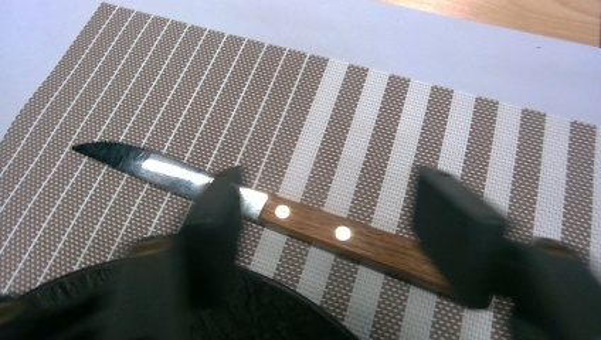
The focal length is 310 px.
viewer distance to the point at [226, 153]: 154 mm
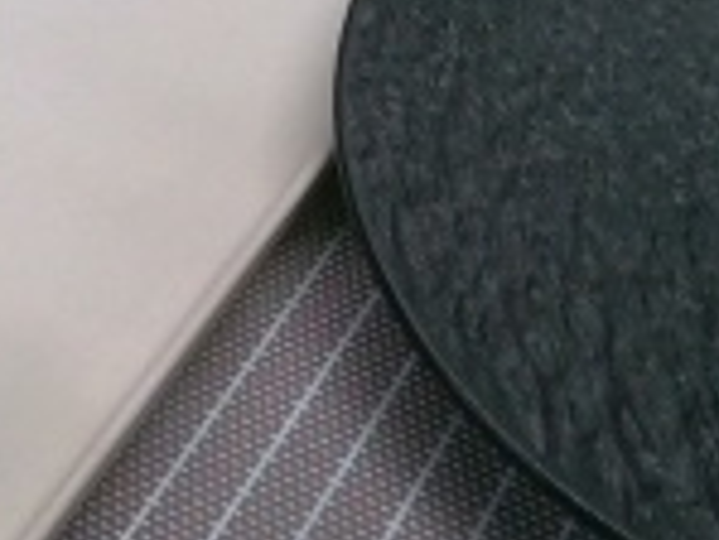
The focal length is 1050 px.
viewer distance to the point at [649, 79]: 222 mm
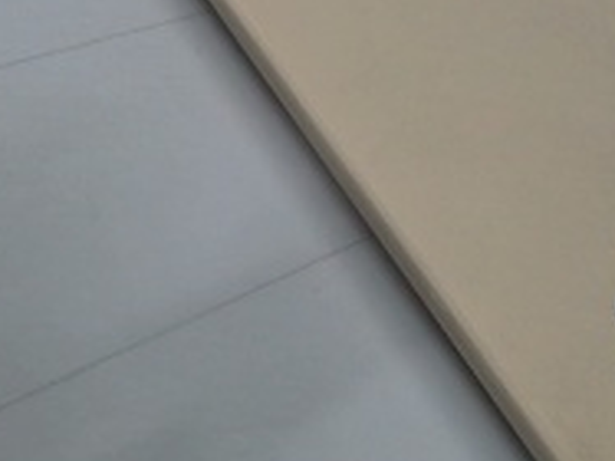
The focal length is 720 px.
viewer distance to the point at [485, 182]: 224 mm
